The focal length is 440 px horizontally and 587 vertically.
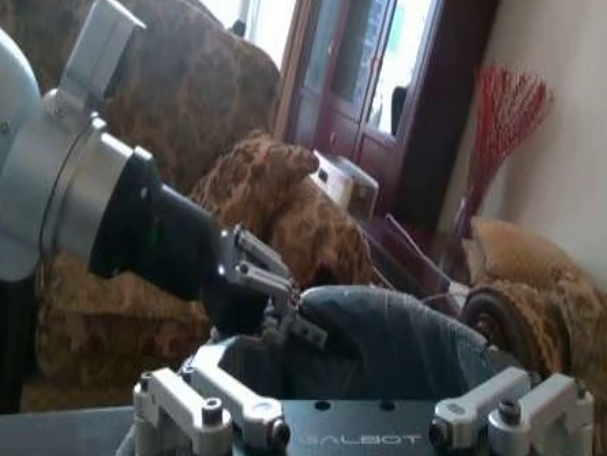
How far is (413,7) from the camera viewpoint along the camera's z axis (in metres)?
2.620

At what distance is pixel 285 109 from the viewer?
12.712 ft

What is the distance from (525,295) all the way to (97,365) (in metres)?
1.207

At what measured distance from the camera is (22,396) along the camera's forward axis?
1.069 m

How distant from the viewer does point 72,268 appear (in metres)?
1.053

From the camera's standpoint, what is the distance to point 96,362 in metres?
1.069

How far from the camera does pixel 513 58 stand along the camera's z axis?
2.410 metres

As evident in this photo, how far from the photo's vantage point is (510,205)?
2340mm

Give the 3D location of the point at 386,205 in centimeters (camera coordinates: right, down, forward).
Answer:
(49.4, -10.2, 261.1)

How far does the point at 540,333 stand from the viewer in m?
1.273

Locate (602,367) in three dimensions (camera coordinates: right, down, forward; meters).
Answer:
(0.847, 0.297, 1.227)

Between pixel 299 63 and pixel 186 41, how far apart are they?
91.20 inches

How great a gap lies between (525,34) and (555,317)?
4.913ft

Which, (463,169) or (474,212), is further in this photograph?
(463,169)

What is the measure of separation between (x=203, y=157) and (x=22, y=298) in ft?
2.573

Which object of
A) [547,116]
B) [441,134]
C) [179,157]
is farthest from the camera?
[441,134]

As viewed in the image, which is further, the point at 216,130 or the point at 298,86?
the point at 298,86
